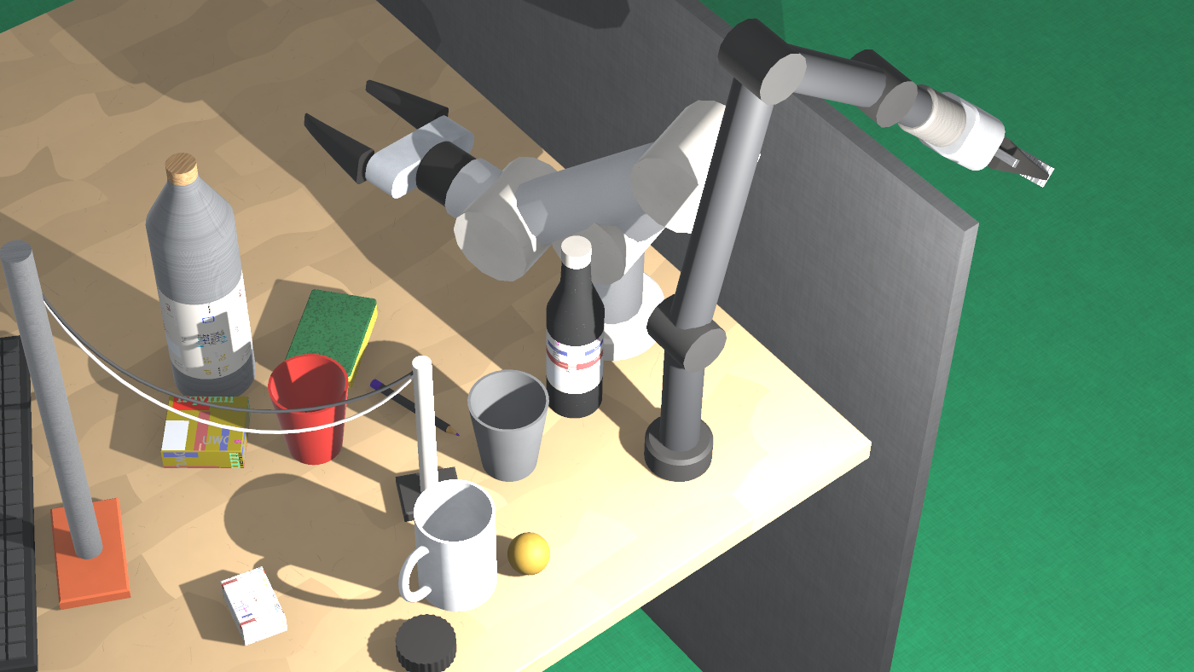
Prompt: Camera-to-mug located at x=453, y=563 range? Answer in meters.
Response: 2.21

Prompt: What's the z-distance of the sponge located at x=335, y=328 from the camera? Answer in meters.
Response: 2.48

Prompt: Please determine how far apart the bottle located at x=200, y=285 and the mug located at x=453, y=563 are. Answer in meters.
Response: 0.39

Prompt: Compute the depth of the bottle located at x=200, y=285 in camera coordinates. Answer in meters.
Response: 2.30

